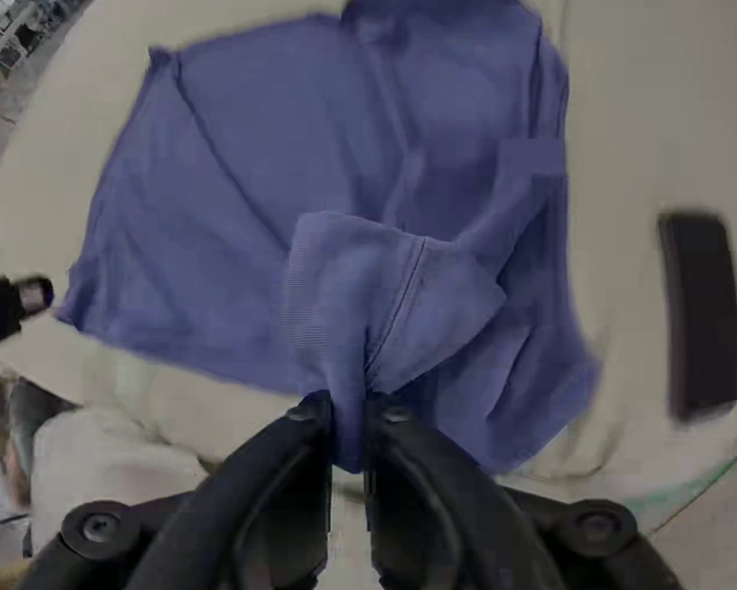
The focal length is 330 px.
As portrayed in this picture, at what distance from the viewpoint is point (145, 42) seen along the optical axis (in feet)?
1.25

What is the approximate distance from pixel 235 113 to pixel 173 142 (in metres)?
0.09

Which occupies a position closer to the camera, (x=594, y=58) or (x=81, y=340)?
(x=594, y=58)

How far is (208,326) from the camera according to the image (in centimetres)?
25.3

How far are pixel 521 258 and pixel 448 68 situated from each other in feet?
0.57

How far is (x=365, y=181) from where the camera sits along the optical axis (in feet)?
0.78

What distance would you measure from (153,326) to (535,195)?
0.33 meters

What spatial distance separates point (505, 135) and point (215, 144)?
10.37 inches

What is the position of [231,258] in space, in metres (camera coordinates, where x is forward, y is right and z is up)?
(0.253, -0.111, 0.028)

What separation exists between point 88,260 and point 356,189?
31.8 centimetres

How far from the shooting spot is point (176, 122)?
0.30m

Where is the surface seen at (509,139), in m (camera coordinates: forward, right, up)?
(0.216, 0.108, 0.112)

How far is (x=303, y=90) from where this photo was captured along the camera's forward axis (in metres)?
0.26

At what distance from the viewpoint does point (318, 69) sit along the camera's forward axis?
0.26 metres

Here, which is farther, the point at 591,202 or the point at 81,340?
the point at 81,340

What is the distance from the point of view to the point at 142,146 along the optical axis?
30.9 cm

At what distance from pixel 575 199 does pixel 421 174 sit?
0.384ft

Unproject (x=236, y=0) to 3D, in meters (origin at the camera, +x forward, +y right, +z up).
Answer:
(0.333, -0.193, 0.436)

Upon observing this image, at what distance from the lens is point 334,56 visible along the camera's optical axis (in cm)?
26.1

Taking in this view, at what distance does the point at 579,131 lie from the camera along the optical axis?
20.8cm
